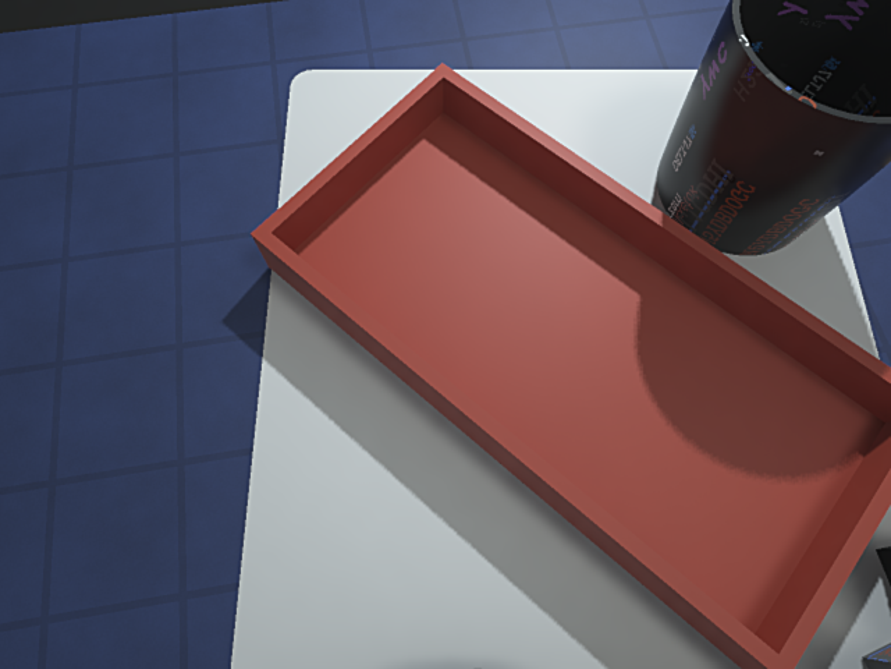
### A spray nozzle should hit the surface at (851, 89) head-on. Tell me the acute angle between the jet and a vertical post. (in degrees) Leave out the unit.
87

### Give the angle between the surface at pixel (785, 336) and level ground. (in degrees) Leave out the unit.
90

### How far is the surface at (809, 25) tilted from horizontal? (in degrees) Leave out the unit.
88

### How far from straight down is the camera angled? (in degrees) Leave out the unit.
21

